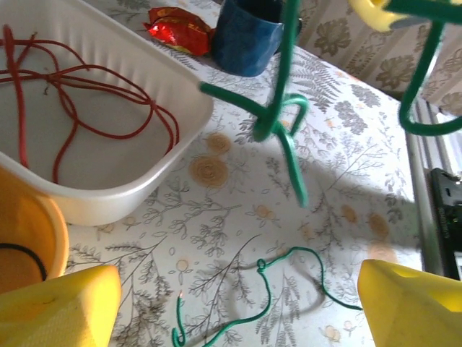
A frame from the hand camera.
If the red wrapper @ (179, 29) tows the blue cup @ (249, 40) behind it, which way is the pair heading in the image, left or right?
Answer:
left
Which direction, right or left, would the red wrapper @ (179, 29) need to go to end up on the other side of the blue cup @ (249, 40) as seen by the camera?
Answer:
right
